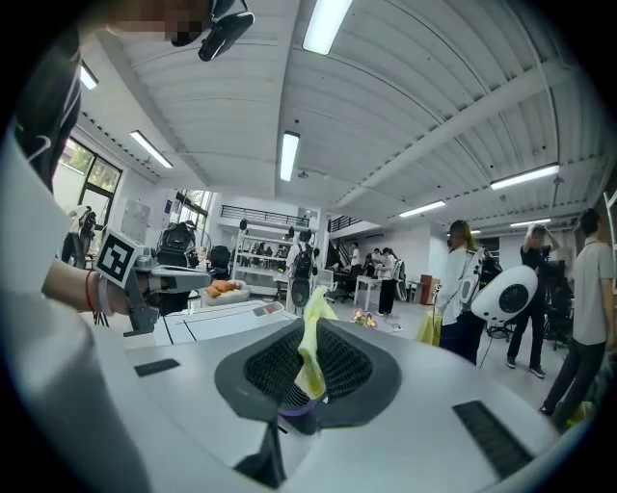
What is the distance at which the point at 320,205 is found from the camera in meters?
4.21

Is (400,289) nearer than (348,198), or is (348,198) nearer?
(400,289)

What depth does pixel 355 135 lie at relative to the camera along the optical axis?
177.0cm

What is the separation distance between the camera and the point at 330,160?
2449 mm

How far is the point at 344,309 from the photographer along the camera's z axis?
3301 millimetres

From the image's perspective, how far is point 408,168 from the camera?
2197 millimetres

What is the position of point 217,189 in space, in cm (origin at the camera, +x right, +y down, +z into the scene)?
(-272.3, -168.6, 359.4)

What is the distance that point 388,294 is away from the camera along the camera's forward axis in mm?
3045

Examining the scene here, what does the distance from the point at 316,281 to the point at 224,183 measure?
3775mm

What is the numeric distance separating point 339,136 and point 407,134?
977 mm

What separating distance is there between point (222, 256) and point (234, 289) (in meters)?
1.21

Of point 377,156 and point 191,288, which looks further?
point 377,156

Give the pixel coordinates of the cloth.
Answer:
(311, 349)

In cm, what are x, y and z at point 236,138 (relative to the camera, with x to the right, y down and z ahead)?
(-125.6, -183.0, 192.8)

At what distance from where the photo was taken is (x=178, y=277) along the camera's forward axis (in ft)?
0.60

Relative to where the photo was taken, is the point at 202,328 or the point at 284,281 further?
the point at 284,281

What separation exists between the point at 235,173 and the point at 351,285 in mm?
4365

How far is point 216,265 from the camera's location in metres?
3.30
